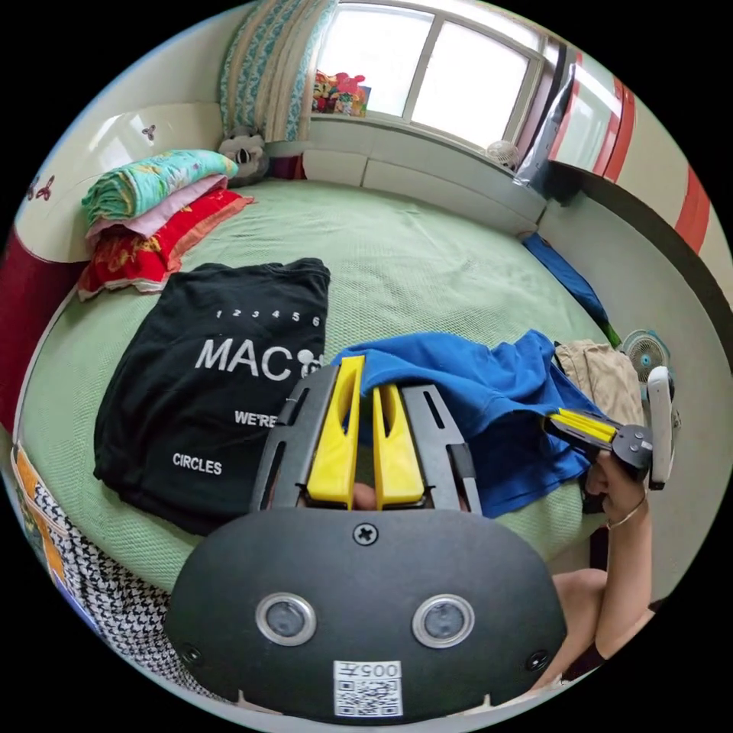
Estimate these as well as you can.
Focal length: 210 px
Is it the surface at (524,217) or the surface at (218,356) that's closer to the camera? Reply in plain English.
Of the surface at (524,217) and the surface at (218,356), the shallower in depth is the surface at (218,356).
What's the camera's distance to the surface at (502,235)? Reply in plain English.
From where the picture was taken, the surface at (502,235) is about 126 cm away.
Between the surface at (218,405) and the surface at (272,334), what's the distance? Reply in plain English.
The surface at (272,334) lies at a distance from the surface at (218,405) of about 12 cm.
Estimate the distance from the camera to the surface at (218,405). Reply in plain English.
Looking through the camera, the surface at (218,405) is about 22 cm away.
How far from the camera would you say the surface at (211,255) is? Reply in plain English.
Relative to the camera, the surface at (211,255) sits at a depth of 48 cm.
